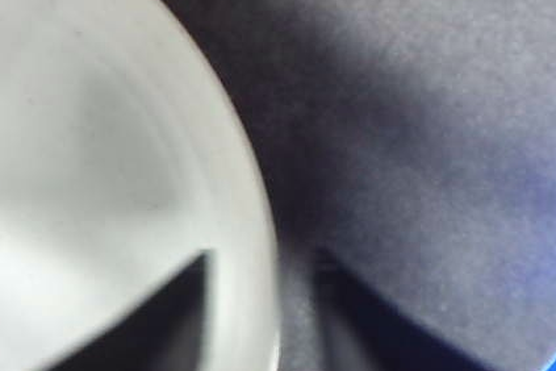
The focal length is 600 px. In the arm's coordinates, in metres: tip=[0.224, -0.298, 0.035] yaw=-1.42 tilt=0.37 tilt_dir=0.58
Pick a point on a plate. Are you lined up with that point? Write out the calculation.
Plate: pixel (4, 123)
Going straight down, the gripper lands at: (268, 259)
Offset right in the picture ≈ -0.069 m
Offset up in the picture ≈ 0.034 m
Picture right, in the arm's axes = (cos(yaw), sin(yaw)) = (cos(-1.42), sin(-1.42)) = (0.150, -0.989)
Picture up, in the arm's axes = (-sin(yaw), cos(yaw)) = (0.989, 0.150)
Move = offset right · picture right + offset up · picture up = -0.069 · (0.150, -0.989) + 0.034 · (0.989, 0.150) = (0.023, 0.073) m
Goal = tip + move = (0.224, -0.298) + (0.023, 0.073) = (0.247, -0.225) m
Distance to move = √(0.023² + 0.073²) = 0.077 m
Lined up (within 0.02 m)? 0.077 ≥ 0.02, so no
